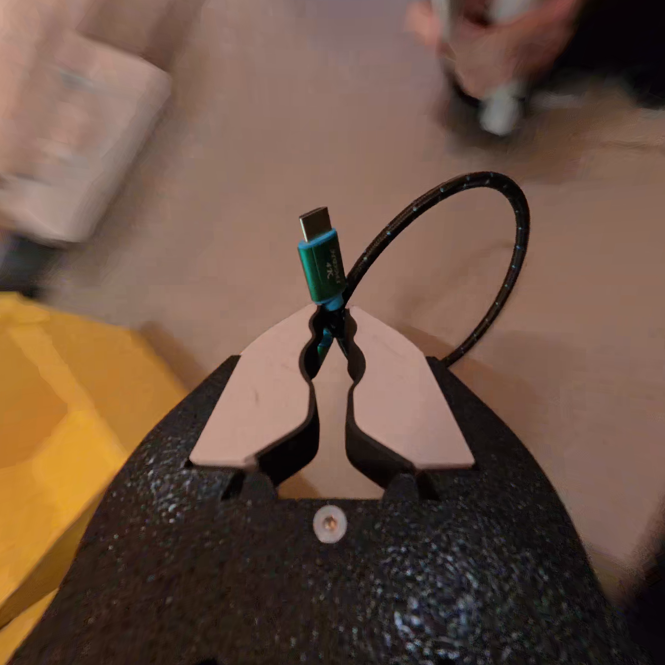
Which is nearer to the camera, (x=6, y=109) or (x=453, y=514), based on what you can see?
(x=453, y=514)

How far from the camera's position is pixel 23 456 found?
28.6cm

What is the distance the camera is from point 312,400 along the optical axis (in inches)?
3.05

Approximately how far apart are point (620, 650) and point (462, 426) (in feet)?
0.127

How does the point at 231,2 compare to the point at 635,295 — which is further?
the point at 231,2

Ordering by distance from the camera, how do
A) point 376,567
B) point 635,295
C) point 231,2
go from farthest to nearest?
point 231,2 > point 635,295 > point 376,567

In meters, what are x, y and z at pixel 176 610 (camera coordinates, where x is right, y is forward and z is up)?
(-0.022, 0.040, -0.040)

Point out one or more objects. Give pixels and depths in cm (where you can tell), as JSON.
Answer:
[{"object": "beige table", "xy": [360, 126], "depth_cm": 25.8}, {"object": "black braided cable", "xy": [518, 252]}, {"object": "blurred pale stand", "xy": [72, 136], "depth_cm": 32.5}, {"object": "yellow bin", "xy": [54, 432], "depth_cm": 29.2}]

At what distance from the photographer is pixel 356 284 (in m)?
0.137

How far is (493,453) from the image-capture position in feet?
0.212

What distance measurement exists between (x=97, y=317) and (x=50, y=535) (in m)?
0.217

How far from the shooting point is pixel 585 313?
0.668 ft

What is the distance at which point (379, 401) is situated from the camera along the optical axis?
78 millimetres

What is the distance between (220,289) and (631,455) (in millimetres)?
348

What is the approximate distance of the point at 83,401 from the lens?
0.545ft

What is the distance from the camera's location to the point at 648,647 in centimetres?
18.2

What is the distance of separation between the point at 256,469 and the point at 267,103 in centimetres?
34.8

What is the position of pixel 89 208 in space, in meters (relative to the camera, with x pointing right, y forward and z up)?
(-0.275, 0.315, 0.140)
